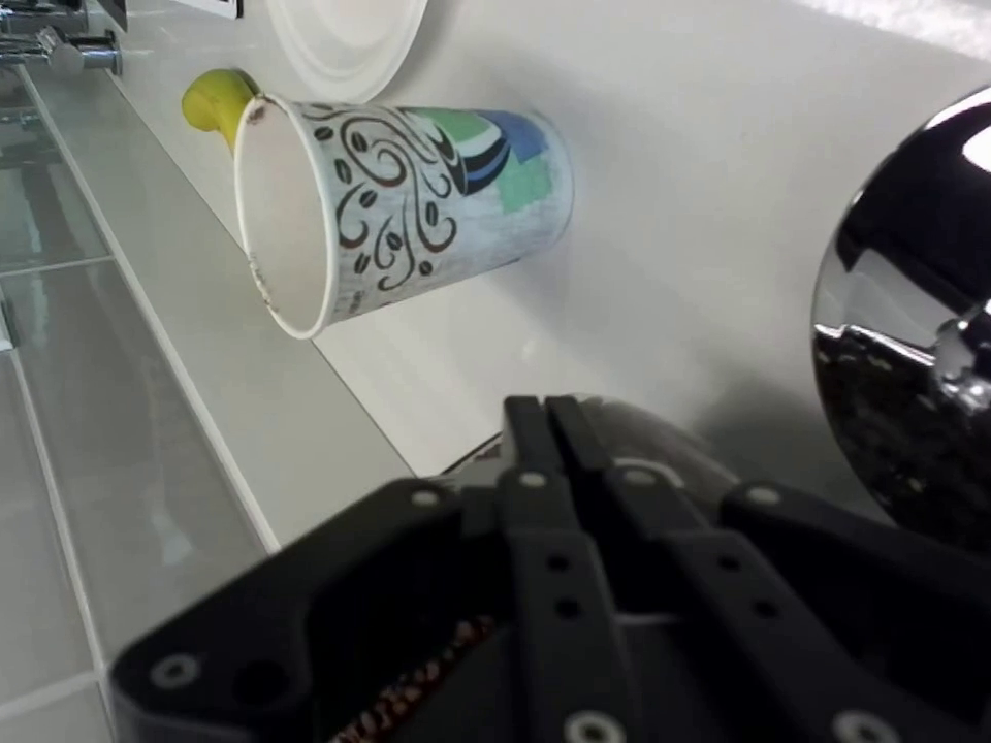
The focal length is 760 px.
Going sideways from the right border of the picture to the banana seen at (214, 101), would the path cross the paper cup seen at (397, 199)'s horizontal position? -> yes
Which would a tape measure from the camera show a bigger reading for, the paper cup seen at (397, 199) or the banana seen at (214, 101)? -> the banana
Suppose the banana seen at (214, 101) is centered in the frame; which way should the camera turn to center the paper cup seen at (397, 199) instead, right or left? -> right
